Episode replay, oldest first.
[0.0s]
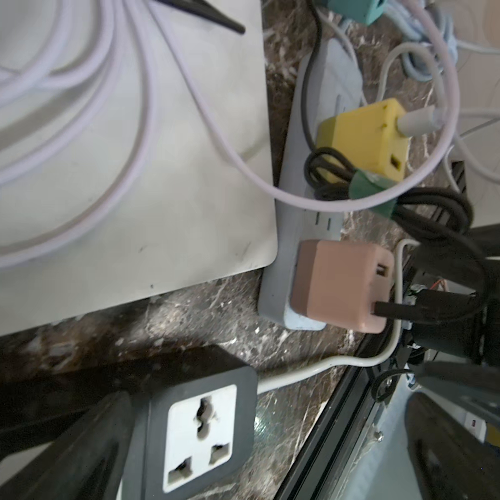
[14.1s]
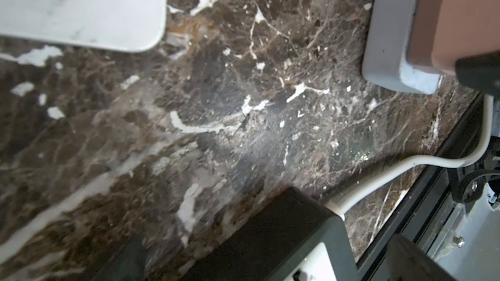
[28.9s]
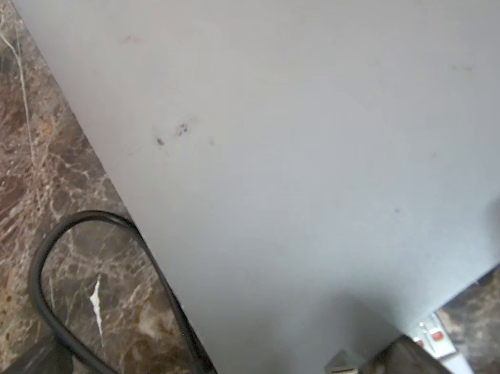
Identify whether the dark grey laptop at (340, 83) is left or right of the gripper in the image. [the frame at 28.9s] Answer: Right
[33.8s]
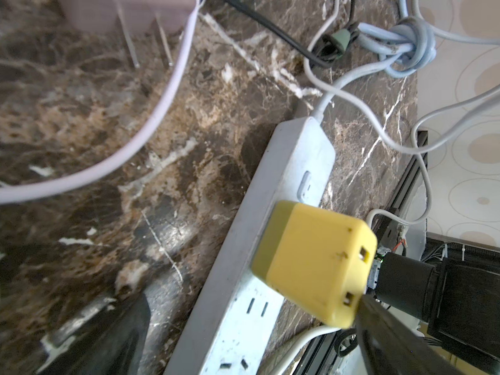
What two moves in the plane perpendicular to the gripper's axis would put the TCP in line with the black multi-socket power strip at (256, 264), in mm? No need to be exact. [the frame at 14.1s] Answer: Left 3 mm, down 14 mm
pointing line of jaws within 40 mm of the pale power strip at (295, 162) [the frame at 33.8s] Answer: No
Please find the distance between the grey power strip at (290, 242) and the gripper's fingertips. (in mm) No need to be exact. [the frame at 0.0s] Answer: 98 mm
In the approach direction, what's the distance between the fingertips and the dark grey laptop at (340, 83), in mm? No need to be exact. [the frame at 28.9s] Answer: 40 mm
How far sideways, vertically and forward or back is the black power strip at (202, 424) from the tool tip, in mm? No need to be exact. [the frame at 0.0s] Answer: Left 28 mm, down 34 mm, forward 17 mm
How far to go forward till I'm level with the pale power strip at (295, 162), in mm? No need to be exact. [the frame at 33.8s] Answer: 55 mm
